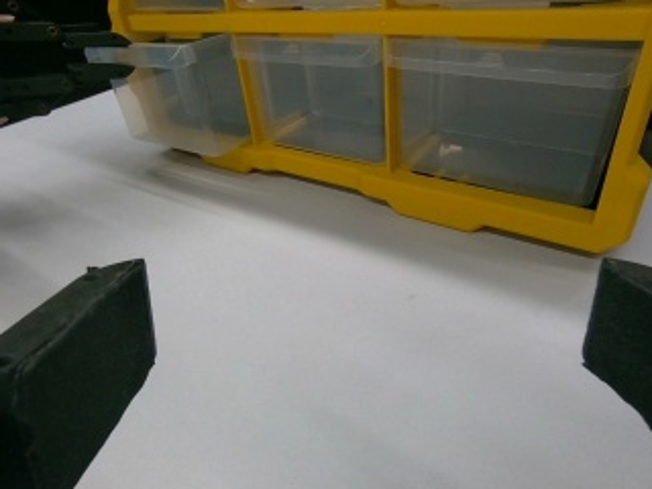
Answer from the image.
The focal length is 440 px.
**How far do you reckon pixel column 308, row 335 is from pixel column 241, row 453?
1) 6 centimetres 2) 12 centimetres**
1

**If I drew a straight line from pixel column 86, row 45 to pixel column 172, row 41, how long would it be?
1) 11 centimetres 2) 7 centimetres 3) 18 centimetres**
2

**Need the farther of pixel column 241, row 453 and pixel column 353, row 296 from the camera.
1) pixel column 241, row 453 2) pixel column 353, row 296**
2

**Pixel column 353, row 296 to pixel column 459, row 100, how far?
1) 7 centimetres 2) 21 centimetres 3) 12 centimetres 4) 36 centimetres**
3

